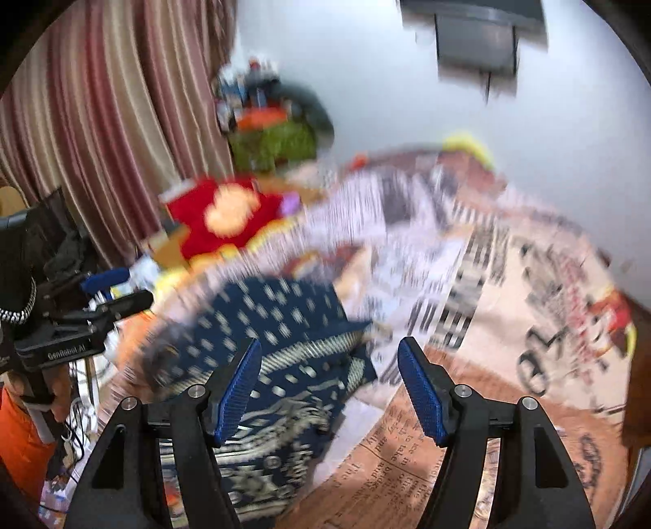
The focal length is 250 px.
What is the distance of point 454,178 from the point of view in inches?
20.11

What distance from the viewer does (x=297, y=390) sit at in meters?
0.208

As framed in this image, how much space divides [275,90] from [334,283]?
1372 mm

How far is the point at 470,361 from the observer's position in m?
0.249

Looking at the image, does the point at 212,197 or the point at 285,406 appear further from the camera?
the point at 212,197

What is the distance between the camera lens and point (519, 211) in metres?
0.439

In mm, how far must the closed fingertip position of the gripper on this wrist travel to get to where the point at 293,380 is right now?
114

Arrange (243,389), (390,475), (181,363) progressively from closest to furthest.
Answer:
(243,389) → (390,475) → (181,363)

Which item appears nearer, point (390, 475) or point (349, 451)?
point (390, 475)

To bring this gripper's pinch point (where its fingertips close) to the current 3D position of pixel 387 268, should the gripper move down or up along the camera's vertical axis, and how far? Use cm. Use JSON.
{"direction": "up", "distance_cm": 4.4}

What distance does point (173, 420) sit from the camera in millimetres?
55

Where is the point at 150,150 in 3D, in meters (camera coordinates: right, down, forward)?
(-1.097, -0.763, 1.107)

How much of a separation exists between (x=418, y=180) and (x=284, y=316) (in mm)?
463

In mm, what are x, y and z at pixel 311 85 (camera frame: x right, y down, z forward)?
(-115, -1240, 1299)

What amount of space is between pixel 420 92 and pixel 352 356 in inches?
53.50

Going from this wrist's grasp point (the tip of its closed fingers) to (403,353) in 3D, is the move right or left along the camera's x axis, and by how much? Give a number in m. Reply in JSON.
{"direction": "right", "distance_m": 0.032}

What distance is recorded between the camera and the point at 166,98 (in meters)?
1.045

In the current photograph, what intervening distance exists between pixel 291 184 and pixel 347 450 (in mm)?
823

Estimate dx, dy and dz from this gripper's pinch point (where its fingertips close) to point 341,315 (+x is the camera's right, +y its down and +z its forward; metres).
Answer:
(0.016, 0.018, 0.195)

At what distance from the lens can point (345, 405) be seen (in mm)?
254

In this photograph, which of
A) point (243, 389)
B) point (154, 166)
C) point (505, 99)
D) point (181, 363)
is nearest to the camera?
point (243, 389)

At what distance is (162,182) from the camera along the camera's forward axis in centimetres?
124.8

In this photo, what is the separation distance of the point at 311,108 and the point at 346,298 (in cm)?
139.9

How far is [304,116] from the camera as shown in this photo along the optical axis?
4.440ft

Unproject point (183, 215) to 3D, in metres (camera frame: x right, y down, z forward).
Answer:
(-0.367, -0.149, 0.544)

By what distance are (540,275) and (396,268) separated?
0.244 metres

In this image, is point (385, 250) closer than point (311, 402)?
No
